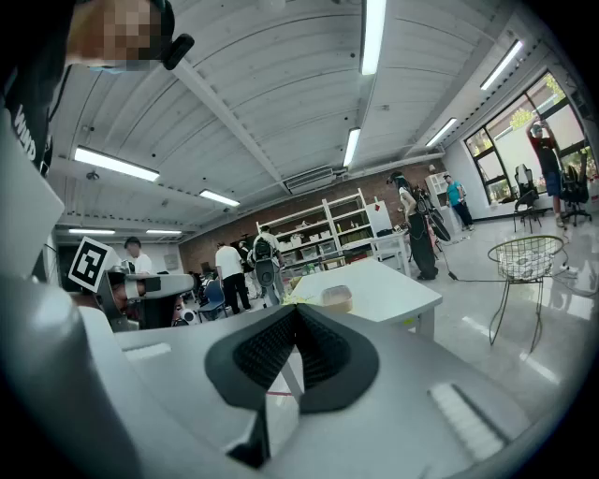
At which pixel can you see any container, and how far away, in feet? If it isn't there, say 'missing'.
x=336, y=297, 1.7 ft
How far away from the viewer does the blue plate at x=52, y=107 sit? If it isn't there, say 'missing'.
missing
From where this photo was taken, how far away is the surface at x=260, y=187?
12.4 ft
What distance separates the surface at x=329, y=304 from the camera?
1.6 ft
